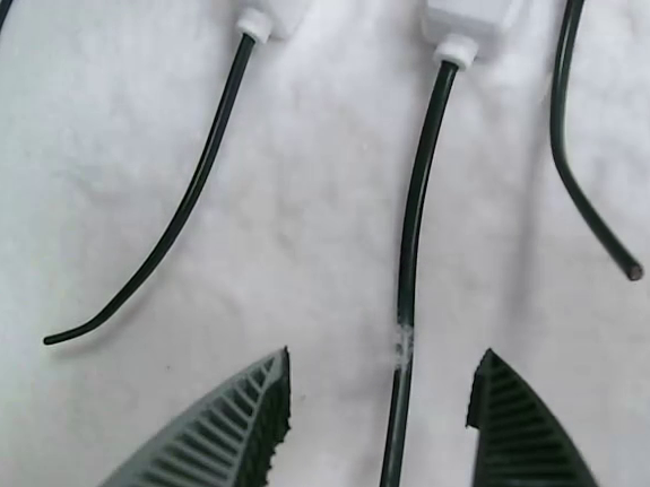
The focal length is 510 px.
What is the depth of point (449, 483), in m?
0.144
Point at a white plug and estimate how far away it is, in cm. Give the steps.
Location: (467, 28)
Endpoints: (424, 35), (507, 35)
Apparent size = 507 - 424 = 83 px
Actual size ≈ 2.2 cm
Distance from the camera = focal length × actual size / apparent size = 510 × 2.2 / 83 = 13.5 cm
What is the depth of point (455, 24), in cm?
13.7
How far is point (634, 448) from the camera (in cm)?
13.5
